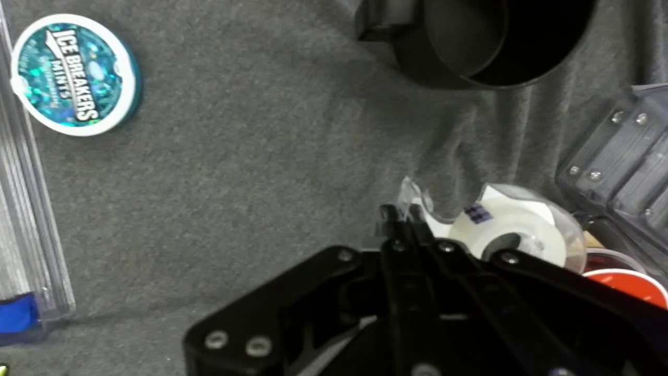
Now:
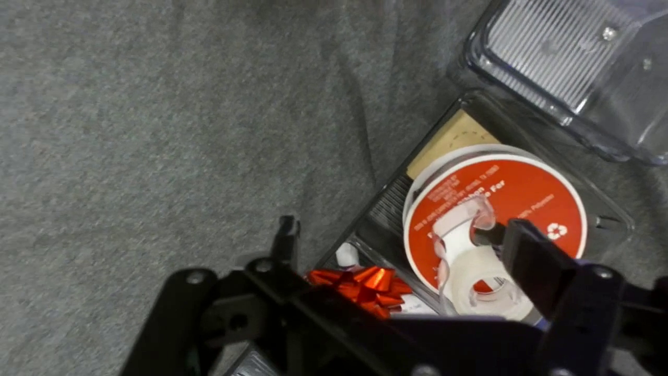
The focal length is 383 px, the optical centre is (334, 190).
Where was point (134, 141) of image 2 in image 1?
[280, 235]
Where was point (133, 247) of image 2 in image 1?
hidden
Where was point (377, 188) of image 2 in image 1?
hidden
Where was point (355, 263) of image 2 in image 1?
hidden
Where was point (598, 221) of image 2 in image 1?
hidden
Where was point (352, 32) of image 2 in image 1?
[477, 147]
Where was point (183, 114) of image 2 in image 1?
[325, 213]
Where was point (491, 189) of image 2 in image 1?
hidden
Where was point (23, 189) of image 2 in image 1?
[176, 277]
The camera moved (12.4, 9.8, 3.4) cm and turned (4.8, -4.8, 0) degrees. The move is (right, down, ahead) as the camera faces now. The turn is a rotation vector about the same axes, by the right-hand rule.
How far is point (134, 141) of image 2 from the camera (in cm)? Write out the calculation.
In image 1: (280, 235)
Lens distortion: small
Without the rotation = (280, 235) rotated by (-4.8, 4.8, 0) degrees = (312, 267)
Disparity in x = 312 - 134 = 178 px
Pixels from centre = 312 - 334 = -22 px
Depth = (focal length * move right - pixels from centre * move ahead) / disparity = (383 * 12.4 - (-22) * 3.4) / 178 = (4749.2 - (-74.8)) / 178 = 4824 / 178 = 27.1 cm
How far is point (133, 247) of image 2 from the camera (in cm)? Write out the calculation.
In image 1: hidden, so can't triangulate
Depth: about 28.6 cm
